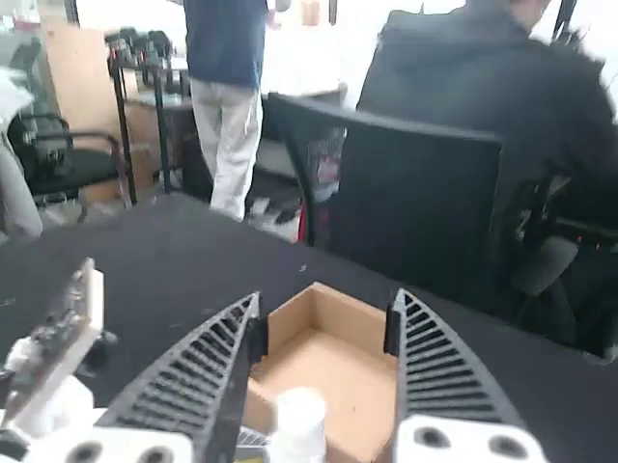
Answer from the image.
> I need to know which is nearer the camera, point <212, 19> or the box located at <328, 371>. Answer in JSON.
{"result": "box located at <328, 371>"}
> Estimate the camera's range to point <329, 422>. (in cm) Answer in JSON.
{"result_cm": 35.7}
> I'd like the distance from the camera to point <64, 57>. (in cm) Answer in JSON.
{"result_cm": 203.1}
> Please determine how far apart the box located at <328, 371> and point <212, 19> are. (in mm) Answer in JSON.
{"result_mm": 1297}
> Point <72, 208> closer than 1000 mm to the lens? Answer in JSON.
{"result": false}
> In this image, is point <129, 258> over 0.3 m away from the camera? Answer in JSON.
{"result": true}
